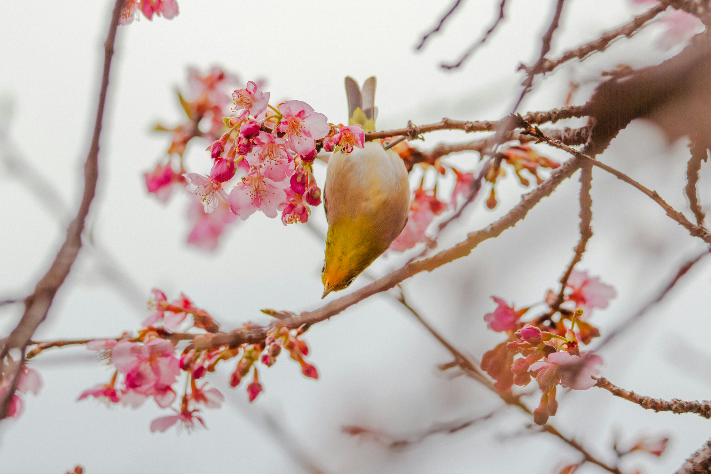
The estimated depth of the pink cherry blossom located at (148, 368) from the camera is 29 centimeters.
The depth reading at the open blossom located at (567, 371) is 22 centimeters.
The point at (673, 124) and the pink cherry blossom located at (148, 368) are 26 centimeters apart.
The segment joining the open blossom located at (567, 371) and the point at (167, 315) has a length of 20 centimeters.
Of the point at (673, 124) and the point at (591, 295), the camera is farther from the point at (591, 295).
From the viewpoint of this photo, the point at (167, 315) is 31 centimeters away.
